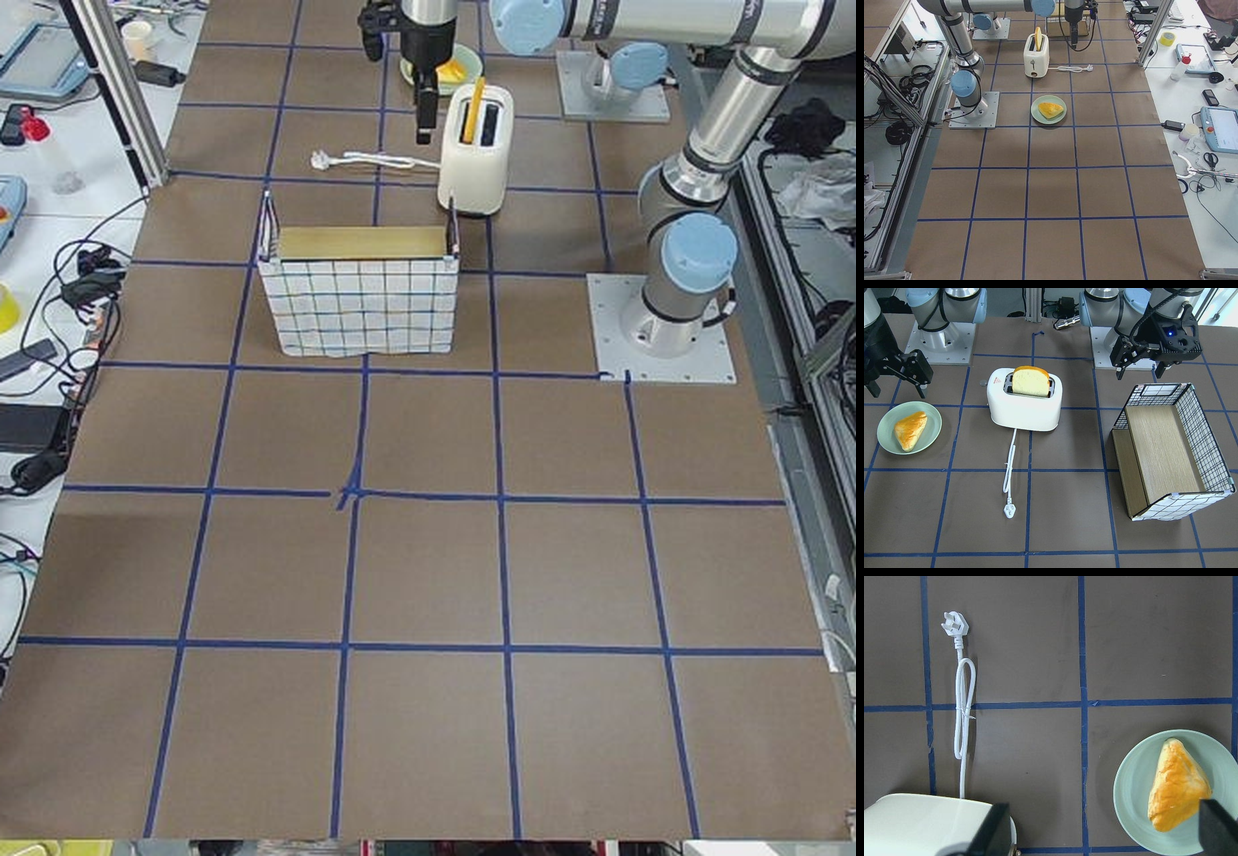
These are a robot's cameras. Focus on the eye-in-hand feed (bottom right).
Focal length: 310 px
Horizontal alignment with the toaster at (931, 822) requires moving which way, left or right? Looks like left.
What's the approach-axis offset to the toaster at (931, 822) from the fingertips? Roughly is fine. About 0.24 m along the axis.
